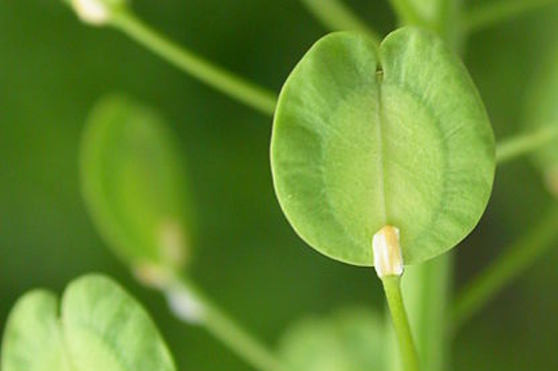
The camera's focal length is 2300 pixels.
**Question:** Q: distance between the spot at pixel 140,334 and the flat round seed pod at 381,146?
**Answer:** 1.9 centimeters

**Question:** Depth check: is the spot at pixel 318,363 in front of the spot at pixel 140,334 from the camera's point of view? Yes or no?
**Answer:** no

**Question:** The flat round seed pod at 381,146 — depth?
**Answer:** 12.3 centimeters

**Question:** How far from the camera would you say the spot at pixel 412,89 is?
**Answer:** 12.1 centimeters

